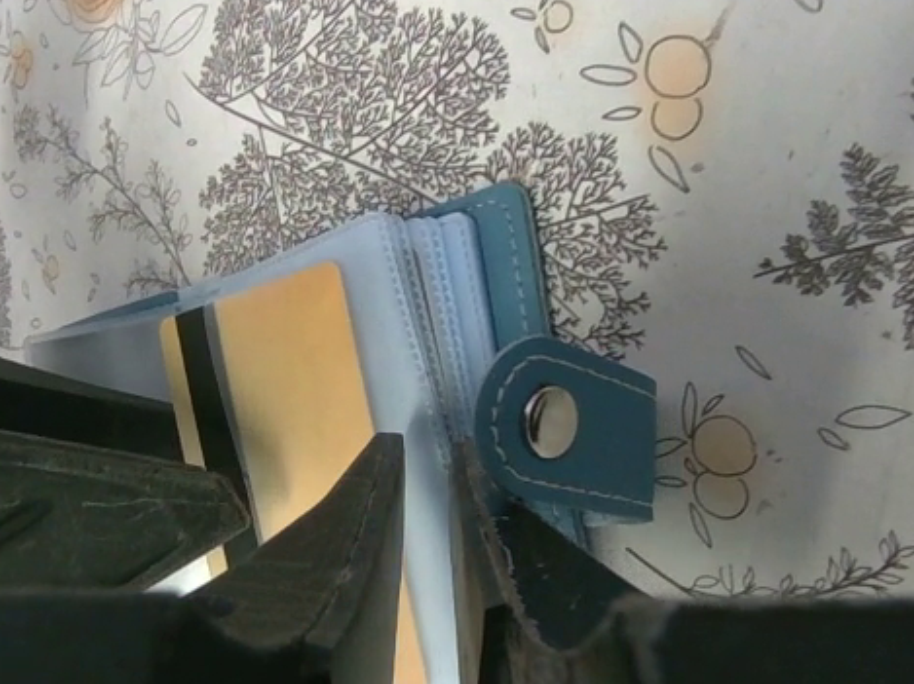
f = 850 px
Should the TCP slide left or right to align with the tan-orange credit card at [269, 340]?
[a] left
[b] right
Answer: a
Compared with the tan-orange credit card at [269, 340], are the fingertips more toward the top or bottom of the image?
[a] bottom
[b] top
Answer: a
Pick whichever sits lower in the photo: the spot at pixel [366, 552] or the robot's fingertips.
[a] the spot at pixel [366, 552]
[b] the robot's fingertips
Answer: a
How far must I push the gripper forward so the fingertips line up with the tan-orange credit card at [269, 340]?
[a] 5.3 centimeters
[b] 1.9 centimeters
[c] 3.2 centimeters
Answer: c
